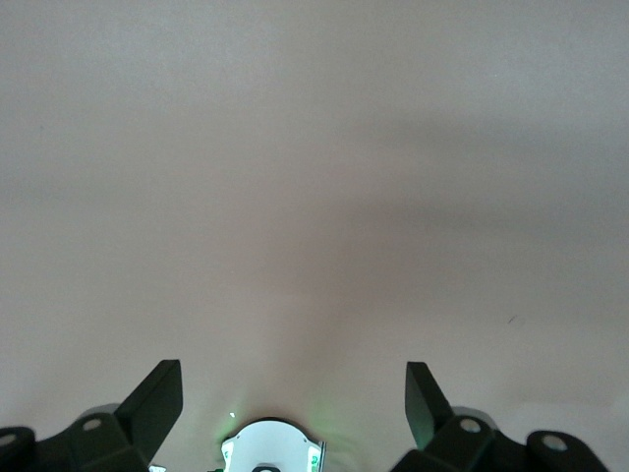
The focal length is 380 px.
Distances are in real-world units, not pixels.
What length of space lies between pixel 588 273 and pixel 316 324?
418mm

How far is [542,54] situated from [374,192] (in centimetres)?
25.8

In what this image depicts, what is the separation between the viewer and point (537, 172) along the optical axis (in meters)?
0.512

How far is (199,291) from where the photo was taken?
60.6cm

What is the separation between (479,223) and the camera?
1.778 ft

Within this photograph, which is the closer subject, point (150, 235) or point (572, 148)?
point (572, 148)

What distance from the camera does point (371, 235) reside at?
1.820ft

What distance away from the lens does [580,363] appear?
0.627 m

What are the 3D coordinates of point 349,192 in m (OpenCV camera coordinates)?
(0.045, -0.068, 0.530)

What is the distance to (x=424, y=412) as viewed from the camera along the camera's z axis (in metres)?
0.113

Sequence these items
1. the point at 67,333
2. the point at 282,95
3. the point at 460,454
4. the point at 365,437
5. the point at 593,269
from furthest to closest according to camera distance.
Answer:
1. the point at 365,437
2. the point at 67,333
3. the point at 593,269
4. the point at 282,95
5. the point at 460,454

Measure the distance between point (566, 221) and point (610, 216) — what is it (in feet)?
0.195

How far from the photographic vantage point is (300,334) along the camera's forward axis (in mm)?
629

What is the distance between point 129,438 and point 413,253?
0.500m

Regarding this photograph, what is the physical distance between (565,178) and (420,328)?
0.301 meters

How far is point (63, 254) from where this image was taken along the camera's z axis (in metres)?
0.585

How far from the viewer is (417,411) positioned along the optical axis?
12.2 cm

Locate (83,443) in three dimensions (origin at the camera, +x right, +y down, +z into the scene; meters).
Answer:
(-0.055, 0.048, 0.090)

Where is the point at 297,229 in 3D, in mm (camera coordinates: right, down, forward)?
(-29, -17, 556)

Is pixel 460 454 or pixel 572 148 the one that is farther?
pixel 572 148

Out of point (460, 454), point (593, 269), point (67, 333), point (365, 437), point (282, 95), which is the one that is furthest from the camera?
point (365, 437)

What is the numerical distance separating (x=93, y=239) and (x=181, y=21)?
33.6cm

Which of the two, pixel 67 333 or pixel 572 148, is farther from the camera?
pixel 67 333
